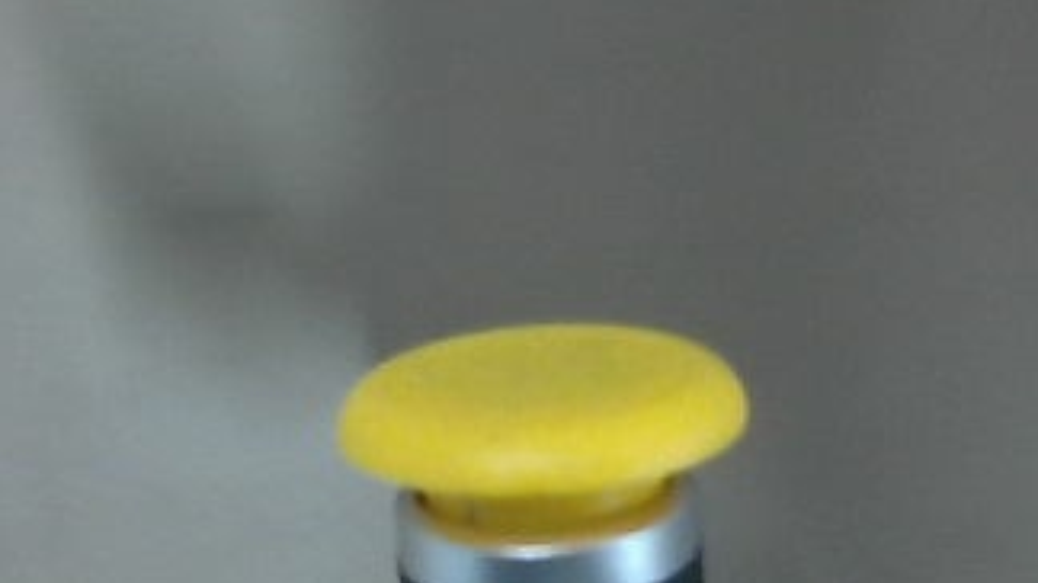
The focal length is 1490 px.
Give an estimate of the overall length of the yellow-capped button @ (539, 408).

1.6 inches.

